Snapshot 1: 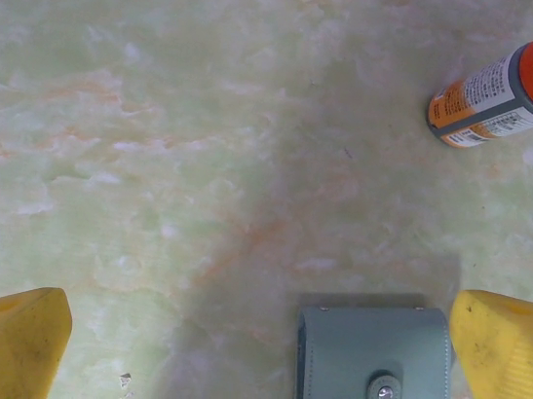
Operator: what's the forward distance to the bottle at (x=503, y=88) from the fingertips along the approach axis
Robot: 168mm
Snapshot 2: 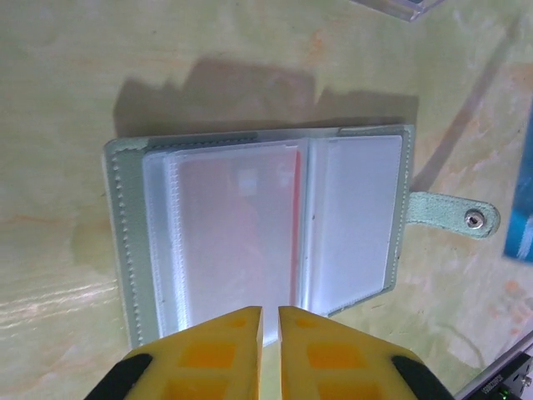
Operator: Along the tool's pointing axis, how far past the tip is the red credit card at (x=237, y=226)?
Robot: 38mm
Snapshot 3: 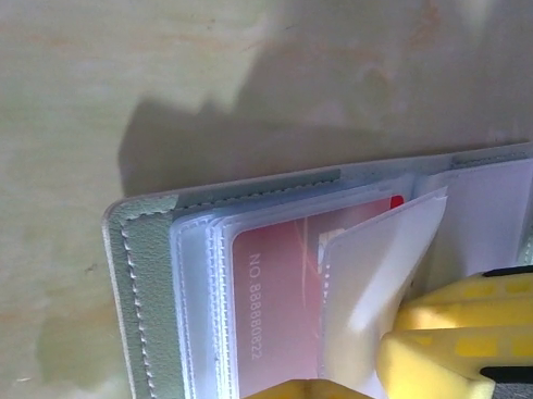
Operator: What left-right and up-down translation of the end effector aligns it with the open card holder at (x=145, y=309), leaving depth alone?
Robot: left by 33mm / up by 18mm
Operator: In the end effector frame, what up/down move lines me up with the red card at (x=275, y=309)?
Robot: up by 9mm
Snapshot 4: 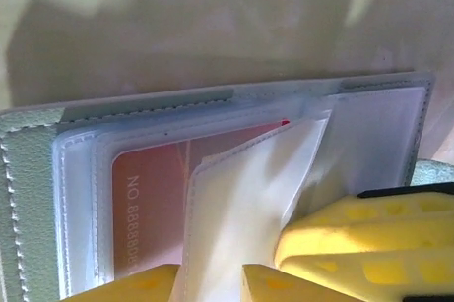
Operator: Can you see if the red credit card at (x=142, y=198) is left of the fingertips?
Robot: yes
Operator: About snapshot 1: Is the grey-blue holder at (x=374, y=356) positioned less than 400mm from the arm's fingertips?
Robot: yes
